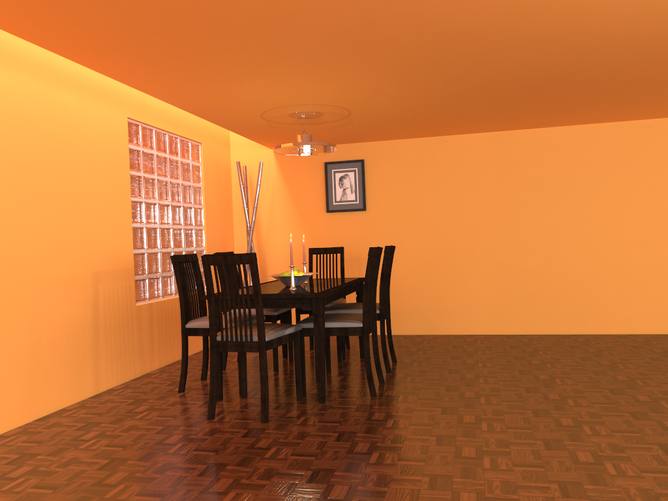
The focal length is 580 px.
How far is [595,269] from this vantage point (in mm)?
4717

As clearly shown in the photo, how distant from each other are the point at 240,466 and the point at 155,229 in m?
2.35

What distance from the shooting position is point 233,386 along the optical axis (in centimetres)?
345

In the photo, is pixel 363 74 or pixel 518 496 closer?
pixel 518 496

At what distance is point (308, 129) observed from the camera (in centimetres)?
446

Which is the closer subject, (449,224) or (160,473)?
(160,473)

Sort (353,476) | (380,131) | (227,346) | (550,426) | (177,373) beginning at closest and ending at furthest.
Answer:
(353,476) → (550,426) → (227,346) → (177,373) → (380,131)

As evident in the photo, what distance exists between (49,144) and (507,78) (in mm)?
2527

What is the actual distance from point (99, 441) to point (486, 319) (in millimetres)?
3347

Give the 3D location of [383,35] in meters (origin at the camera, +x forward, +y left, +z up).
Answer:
(2.49, -0.21, 0.92)

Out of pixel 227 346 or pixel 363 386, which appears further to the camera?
pixel 363 386

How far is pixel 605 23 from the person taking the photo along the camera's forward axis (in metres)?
2.45

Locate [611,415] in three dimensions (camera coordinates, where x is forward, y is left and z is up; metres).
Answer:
(2.62, -1.26, -0.75)

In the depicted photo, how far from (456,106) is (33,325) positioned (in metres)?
2.87

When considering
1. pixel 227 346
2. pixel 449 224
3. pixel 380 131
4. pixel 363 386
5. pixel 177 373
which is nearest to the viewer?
pixel 227 346

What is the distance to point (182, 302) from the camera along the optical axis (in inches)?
132

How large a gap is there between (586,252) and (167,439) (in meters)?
3.64

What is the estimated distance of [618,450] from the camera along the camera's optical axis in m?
2.20

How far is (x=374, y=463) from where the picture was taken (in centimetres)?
216

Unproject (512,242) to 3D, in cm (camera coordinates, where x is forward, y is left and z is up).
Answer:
(486, -150, 7)

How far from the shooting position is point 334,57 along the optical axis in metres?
2.75

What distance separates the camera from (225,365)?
154 inches

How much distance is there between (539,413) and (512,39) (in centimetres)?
172
